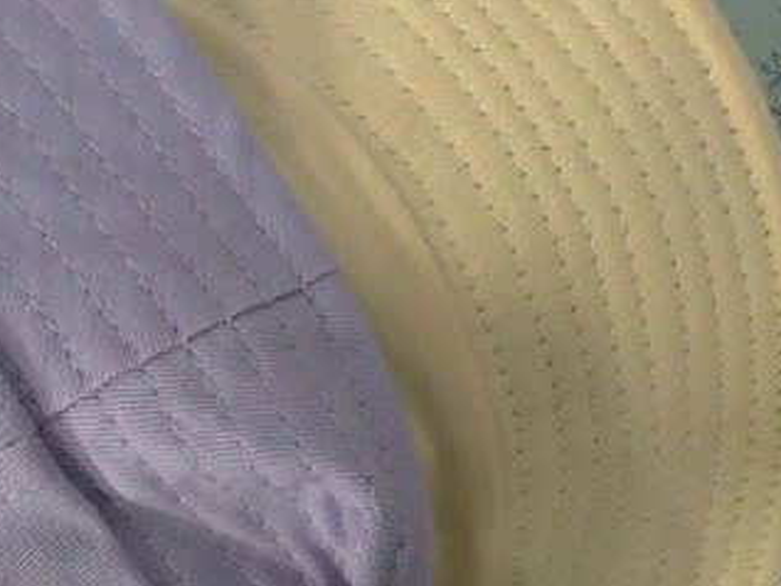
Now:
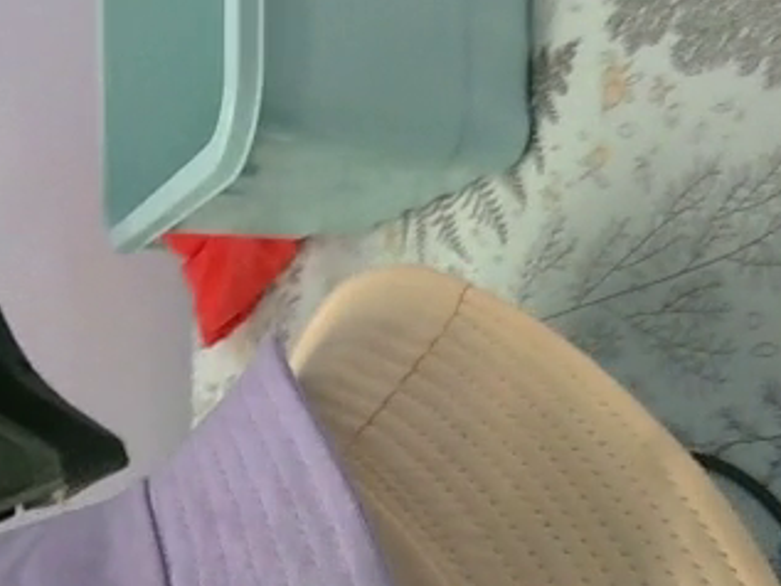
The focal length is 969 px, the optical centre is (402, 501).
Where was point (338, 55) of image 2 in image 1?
out of view
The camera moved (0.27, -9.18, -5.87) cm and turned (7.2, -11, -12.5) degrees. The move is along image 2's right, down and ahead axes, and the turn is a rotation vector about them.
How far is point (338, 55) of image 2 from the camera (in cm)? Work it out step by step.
Match in image 1: out of view, so can't triangulate
Estimated depth ≈ 35.5 cm
